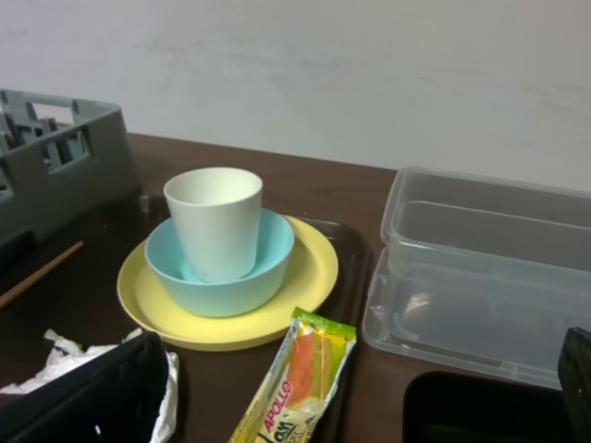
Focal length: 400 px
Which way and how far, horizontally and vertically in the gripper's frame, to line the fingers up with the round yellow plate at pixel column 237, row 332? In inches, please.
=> Left by 3.6 in, down by 5.3 in
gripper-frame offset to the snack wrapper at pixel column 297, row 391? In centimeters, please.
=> Left by 3.7 cm, down by 13.3 cm, forward by 11.3 cm
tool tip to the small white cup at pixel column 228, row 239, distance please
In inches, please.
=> 9.0 in
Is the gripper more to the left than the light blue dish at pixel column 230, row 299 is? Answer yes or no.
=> No
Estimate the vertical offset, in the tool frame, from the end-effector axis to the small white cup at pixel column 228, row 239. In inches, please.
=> Down by 2.7 in
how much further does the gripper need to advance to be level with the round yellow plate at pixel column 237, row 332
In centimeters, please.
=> 17.0 cm
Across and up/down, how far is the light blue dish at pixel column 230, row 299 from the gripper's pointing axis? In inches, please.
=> Left by 3.7 in, down by 4.2 in
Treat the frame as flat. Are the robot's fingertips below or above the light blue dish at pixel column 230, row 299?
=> Below
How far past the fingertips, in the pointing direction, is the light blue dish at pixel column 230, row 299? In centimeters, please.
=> 17.5 cm
